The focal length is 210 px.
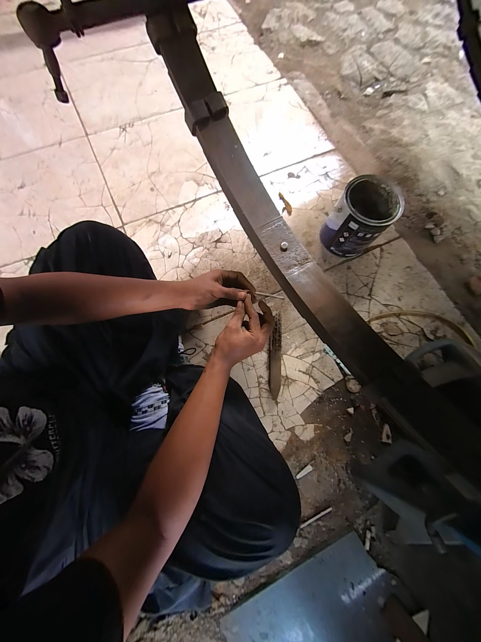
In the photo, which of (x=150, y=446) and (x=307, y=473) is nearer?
(x=150, y=446)

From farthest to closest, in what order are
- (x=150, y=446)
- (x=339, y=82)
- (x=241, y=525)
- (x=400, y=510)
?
(x=339, y=82), (x=400, y=510), (x=150, y=446), (x=241, y=525)

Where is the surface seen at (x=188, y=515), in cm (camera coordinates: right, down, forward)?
(-7.1, 26.4, 28.1)

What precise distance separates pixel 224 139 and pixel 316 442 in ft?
2.21

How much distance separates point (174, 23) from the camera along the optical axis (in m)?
0.30

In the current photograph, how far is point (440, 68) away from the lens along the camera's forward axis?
2.592 feet

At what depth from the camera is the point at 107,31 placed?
0.76m

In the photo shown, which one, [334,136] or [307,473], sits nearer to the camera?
[307,473]

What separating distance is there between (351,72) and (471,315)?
0.98 metres

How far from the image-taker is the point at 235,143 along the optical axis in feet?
1.19

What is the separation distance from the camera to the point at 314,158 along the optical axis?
704 millimetres

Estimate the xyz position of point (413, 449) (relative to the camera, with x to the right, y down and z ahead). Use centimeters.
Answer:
(40.1, 30.0, 48.2)

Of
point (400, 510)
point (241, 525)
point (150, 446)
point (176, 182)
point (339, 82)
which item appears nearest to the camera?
point (241, 525)

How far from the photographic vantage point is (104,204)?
0.64 meters

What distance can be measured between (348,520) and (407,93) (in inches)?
53.77

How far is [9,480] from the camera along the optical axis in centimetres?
20.9

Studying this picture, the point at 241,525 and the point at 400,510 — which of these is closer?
the point at 241,525

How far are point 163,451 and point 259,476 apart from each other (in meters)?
0.16

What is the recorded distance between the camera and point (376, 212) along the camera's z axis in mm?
575

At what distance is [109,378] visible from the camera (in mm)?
393

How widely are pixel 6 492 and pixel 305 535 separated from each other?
0.55 metres

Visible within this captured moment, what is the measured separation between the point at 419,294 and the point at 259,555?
69.5 cm

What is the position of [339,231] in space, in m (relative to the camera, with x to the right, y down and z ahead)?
(0.262, -0.237, 0.549)
